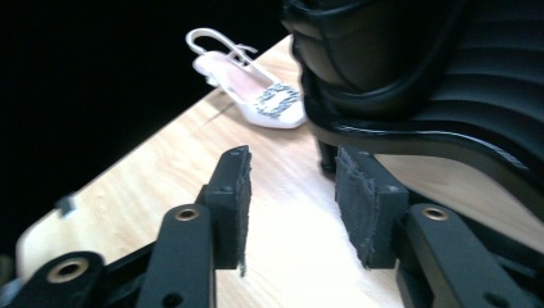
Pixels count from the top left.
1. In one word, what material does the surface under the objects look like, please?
Wood
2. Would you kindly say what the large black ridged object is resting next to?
A white slingback shoe
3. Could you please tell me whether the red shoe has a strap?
The shoe is white, and it has a strap.
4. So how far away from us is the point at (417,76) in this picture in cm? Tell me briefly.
17.5 centimetres, roughly.
